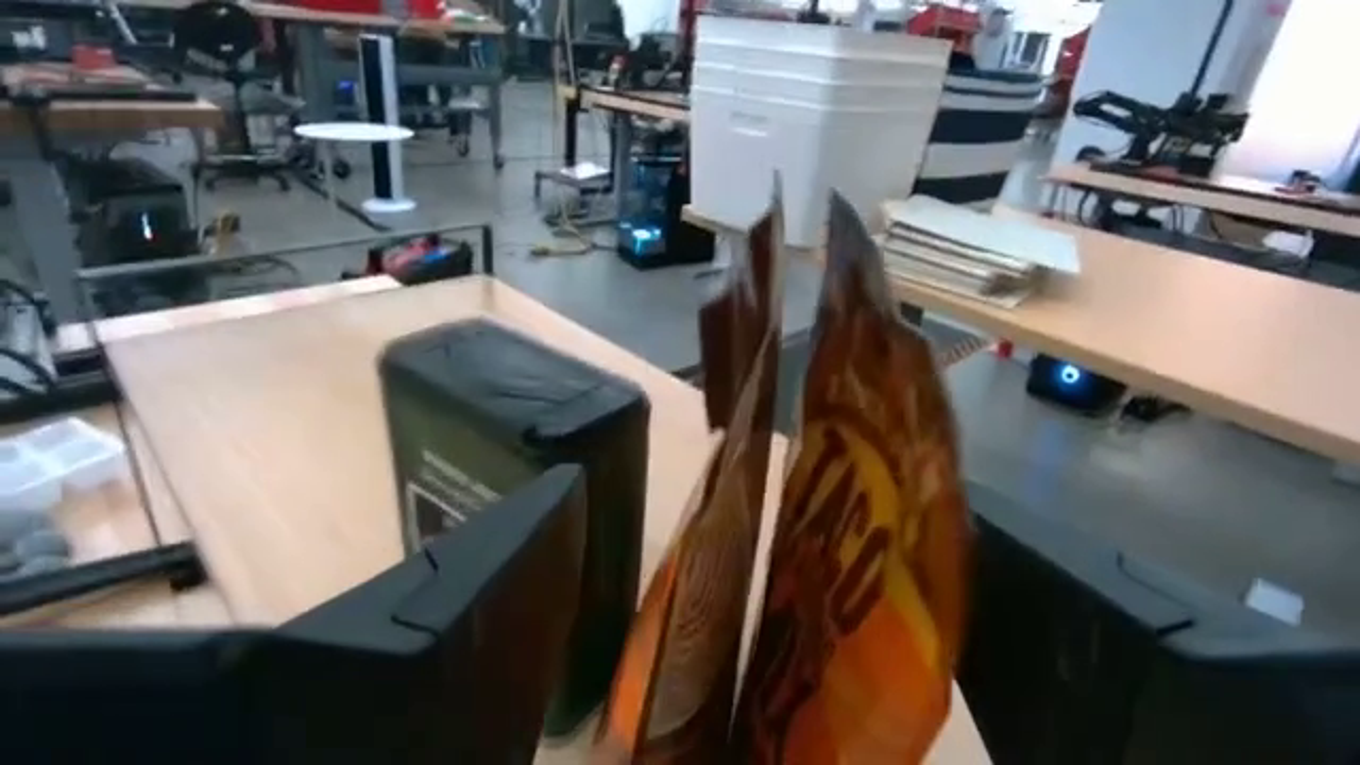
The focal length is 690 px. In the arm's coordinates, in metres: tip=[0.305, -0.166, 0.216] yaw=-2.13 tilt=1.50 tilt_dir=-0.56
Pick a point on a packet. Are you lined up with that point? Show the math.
Packet: pixel (861, 613)
Where the gripper would land, going straight down: below the image
Error right in the image ≈ 0.011 m
Error up in the image ≈ -0.030 m, ignoring height (the point only appears above the landing spot because of the viewpoint)
Image right, in the arm's axes = (cos(yaw), sin(yaw)) = (cos(-2.13), sin(-2.13)) = (-0.531, -0.848)
Image up, in the arm's axes = (-sin(yaw), cos(yaw)) = (0.848, -0.531)
Move = error right × image right + error up × image up = 0.011 × (-0.531, -0.848) + (-0.030) × (0.848, -0.531) = (-0.031, 0.007) m
Target = tip + move = (0.305, -0.166) + (-0.031, 0.007) = (0.274, -0.159) m
Length of the move = √((-0.031)² + 0.007²) = 0.032 m
Lined up (within 0.02 m)? 0.032 ≥ 0.02, so no
